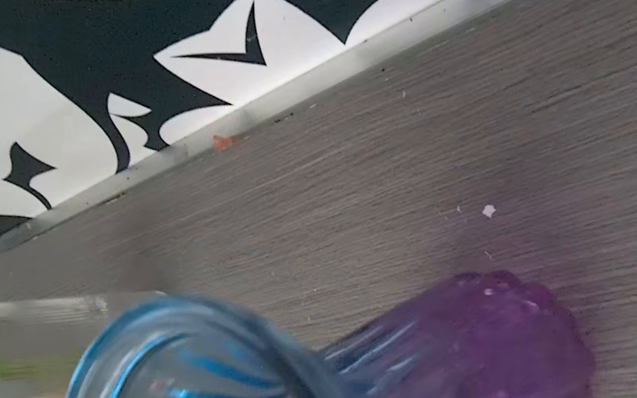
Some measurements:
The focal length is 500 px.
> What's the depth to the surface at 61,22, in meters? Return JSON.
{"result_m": 0.375}
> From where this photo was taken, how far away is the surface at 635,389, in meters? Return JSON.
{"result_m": 0.225}
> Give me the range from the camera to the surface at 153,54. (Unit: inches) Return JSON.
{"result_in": 16.0}
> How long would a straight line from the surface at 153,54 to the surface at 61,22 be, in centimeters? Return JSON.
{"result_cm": 5.7}
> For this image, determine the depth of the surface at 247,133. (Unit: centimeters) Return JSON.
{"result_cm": 43.4}
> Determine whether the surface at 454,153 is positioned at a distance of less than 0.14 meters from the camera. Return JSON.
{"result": false}
